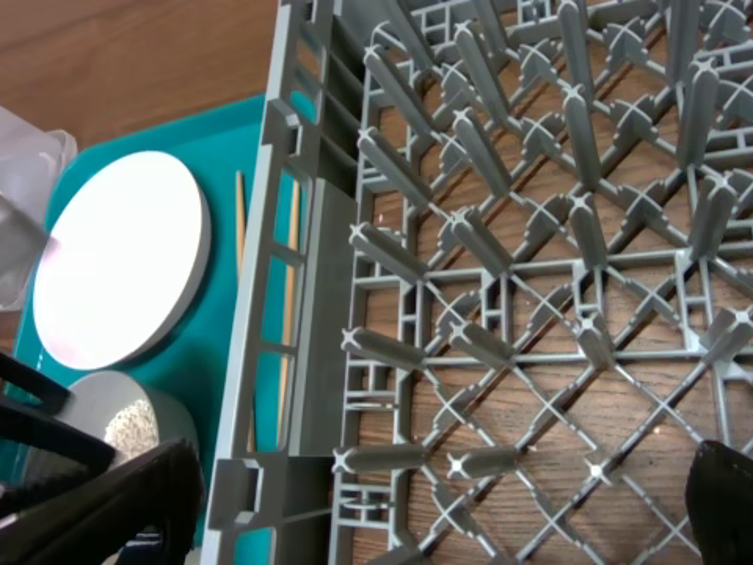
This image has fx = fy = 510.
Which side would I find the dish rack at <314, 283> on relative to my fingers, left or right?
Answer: Left
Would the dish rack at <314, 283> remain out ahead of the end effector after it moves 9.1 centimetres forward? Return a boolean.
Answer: True
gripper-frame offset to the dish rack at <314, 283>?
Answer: Left by 7.4 centimetres; down by 5.0 centimetres; forward by 19.0 centimetres
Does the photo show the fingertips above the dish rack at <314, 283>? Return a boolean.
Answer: False
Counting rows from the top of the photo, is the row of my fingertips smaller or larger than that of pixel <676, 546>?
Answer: Smaller
